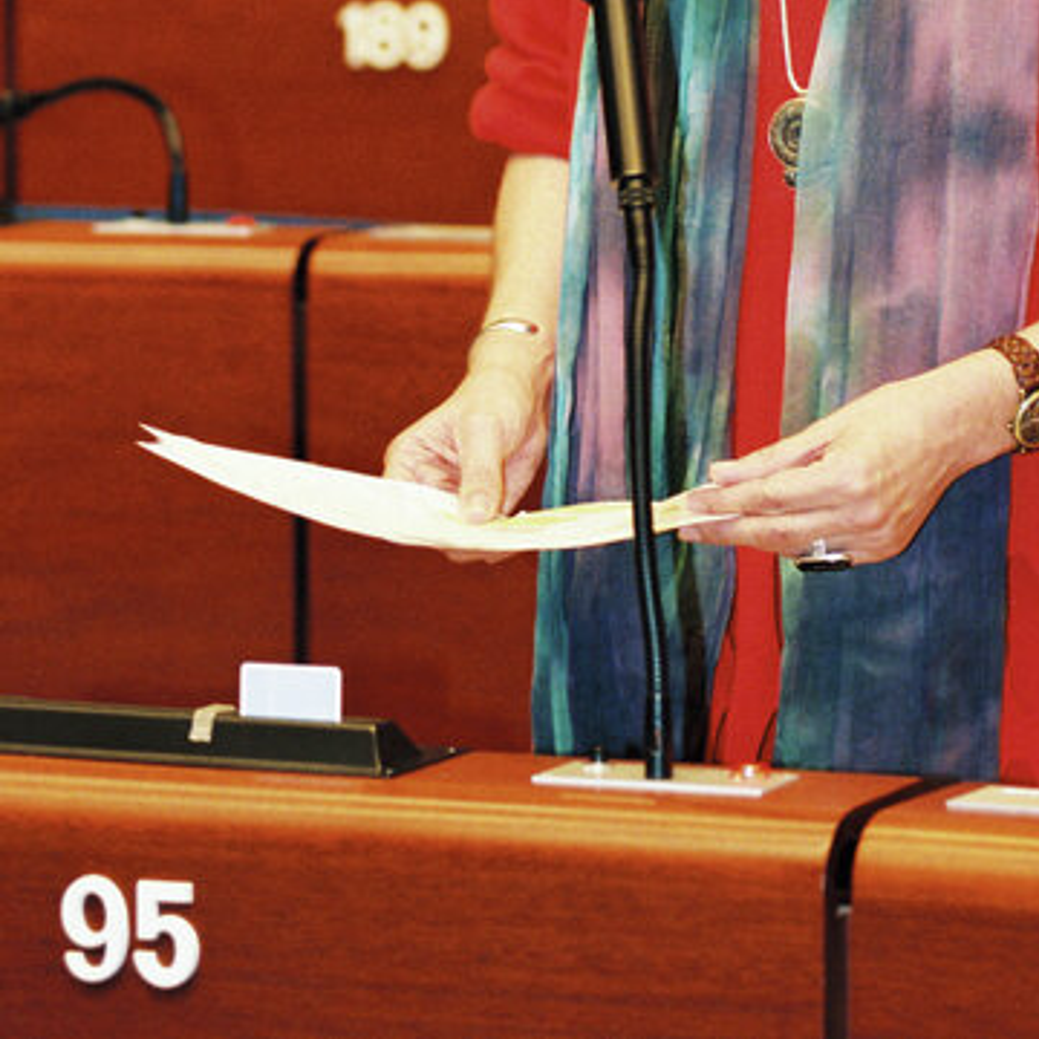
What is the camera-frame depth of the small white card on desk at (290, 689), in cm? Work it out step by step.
Edges: (238, 690), (343, 696)
Actual span across the line of sight ≈ 4.2 cm
Apparent span = √((343 - 238)² + (696 - 690)²) = 105 px
Focal length ≈ 5990 px
Distance = focal length × actual span / apparent span = 5990 × 4.2 / 105 = 239.6 cm
